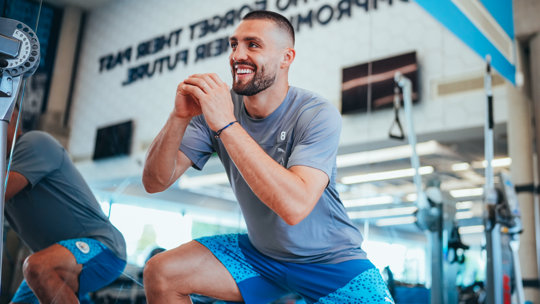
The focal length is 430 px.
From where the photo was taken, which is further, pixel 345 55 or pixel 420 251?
pixel 420 251

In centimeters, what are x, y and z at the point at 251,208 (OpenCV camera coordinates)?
(-6, 17, 131)

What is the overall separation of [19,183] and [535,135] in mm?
4191

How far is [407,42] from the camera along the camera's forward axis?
3.10m

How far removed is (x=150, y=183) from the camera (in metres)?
1.31

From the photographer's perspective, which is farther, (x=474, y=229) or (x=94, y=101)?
(x=474, y=229)

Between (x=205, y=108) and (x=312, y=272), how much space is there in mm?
579

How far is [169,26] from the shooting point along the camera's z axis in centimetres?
180

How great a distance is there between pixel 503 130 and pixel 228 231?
3285 mm

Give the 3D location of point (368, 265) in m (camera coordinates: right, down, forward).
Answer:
(0.30, 0.34, 1.30)

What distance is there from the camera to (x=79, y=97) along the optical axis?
1523 millimetres

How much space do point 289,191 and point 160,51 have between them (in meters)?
1.02

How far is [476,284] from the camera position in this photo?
4219mm

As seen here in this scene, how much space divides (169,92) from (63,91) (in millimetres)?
374

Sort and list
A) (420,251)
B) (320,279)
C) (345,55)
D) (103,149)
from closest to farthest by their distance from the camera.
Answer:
(320,279) < (103,149) < (345,55) < (420,251)

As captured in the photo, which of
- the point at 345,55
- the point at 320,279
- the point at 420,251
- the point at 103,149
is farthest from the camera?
the point at 420,251

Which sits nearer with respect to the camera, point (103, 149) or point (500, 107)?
point (103, 149)

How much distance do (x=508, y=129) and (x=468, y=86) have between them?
0.78 meters

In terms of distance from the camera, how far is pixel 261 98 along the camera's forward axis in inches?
51.6

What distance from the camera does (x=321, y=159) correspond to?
1.12 m

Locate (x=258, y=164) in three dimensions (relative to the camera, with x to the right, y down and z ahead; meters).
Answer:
(-0.03, 0.03, 1.03)

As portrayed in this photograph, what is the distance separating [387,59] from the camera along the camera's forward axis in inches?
123

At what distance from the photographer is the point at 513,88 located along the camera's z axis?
3.98 meters
